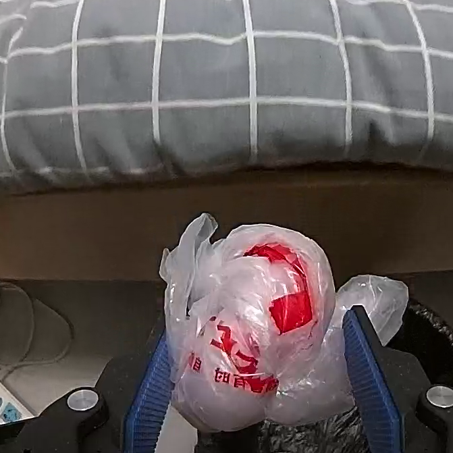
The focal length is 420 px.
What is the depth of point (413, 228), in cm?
33.3
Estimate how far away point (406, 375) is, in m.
0.082
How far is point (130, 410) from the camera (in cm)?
7.3
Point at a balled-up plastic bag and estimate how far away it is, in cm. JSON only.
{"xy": [254, 320], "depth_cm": 9.4}
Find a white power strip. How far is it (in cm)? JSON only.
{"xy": [3, 408], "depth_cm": 54.2}
